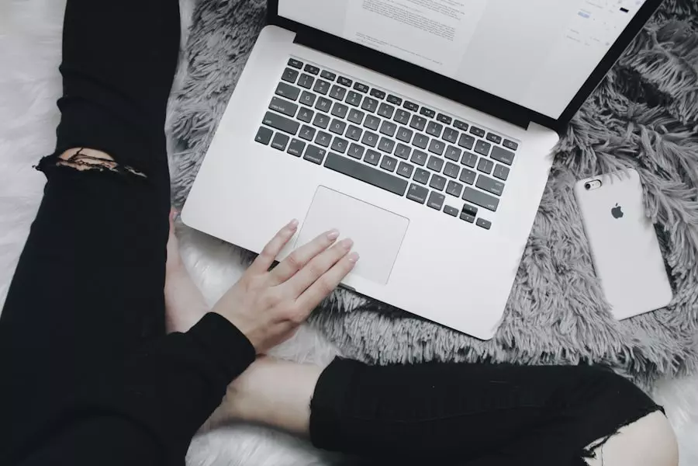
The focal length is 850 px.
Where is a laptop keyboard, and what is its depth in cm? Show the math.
Pixel: (388, 142)
Edges: (271, 98), (504, 186)
Span in pixels = √((504 - 271)² + (186 - 98)²) = 249 px
Actual span ≈ 26.9 cm
Distance from the camera = focal length × actual span / span in pixels = 850 × 26.9 / 249 = 91.8 cm
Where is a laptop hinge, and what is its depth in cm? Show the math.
Pixel: (412, 74)
Edges: (298, 33), (529, 119)
Span in pixels = √((529 - 298)² + (119 - 33)²) = 246 px
Actual span ≈ 26.7 cm
Distance from the camera = focal length × actual span / span in pixels = 850 × 26.7 / 246 = 92.3 cm
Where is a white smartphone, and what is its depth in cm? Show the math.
Pixel: (623, 244)
Edges: (601, 175), (643, 312)
Span in pixels = √((643 - 601)² + (312 - 175)²) = 143 px
Actual span ≈ 16.2 cm
Distance from the camera = focal length × actual span / span in pixels = 850 × 16.2 / 143 = 96.3 cm
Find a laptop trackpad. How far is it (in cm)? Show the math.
Pixel: (357, 227)
Edges: (312, 203), (396, 255)
Span in pixels = √((396 - 312)² + (255 - 203)²) = 99 px
Actual span ≈ 10.6 cm
Distance from the camera = focal length × actual span / span in pixels = 850 × 10.6 / 99 = 91.0 cm
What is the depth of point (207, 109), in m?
0.961
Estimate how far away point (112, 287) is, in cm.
89.4
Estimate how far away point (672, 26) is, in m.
0.953
